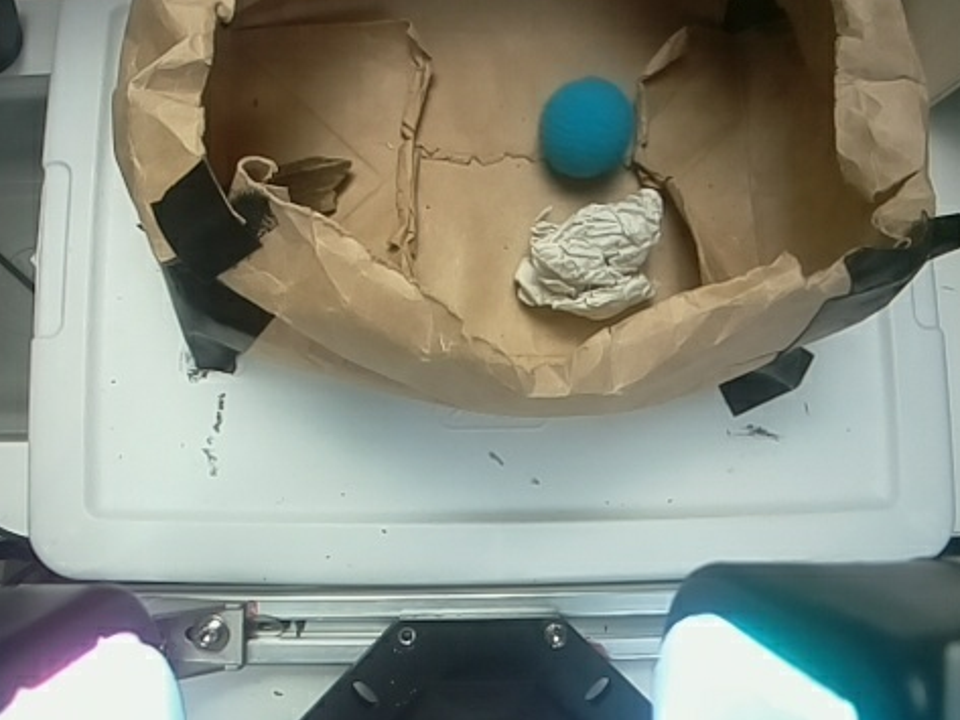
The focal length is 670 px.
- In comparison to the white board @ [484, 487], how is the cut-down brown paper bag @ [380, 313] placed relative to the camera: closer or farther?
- Closer.
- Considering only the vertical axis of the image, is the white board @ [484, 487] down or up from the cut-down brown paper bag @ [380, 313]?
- Down.
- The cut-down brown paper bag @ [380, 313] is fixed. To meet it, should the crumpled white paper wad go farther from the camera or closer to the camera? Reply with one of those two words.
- Closer.
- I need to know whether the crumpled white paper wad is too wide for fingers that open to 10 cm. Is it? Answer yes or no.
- No.
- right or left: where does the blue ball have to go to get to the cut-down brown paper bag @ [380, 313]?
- Left.
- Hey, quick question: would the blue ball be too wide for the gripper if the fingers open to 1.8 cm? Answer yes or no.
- Yes.
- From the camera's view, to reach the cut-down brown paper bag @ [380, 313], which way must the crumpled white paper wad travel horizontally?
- Left.
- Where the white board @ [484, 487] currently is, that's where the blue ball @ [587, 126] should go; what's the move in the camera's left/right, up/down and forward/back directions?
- Left by 4.2 cm, down by 15.0 cm, forward by 1.1 cm.
